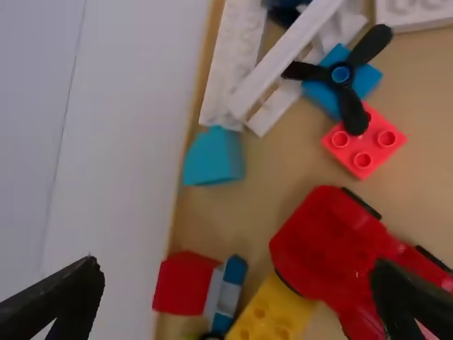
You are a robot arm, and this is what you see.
shift to point the gripper at the black propeller seen at (x=343, y=73) = 2.4 inches right and 2.2 inches up.
shift to point the gripper at the yellow brick seen at (x=272, y=313) = 0.9 inches right and 2.9 inches down.
gripper advance to level with the black propeller seen at (x=343, y=73) = 3.6 inches.
forward gripper travel left to the yellow brick seen at (x=272, y=313) = 1.6 inches.
